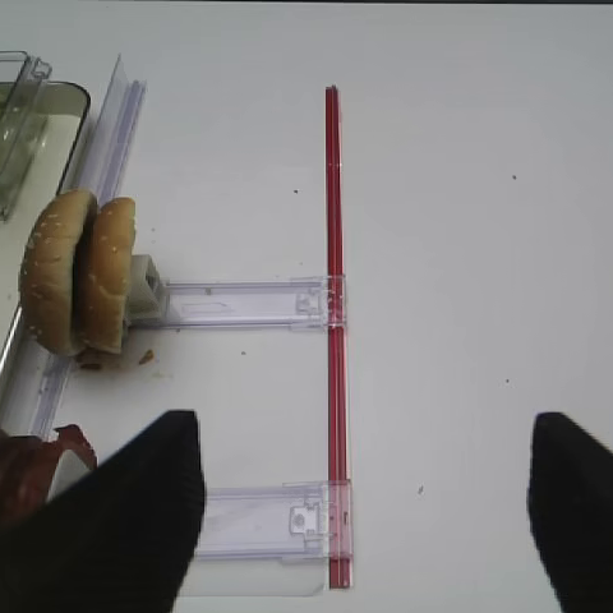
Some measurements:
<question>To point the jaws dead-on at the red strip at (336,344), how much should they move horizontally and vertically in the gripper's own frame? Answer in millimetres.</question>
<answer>18mm left; 102mm down</answer>
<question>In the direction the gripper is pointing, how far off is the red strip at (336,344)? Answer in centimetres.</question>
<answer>24.9cm</answer>
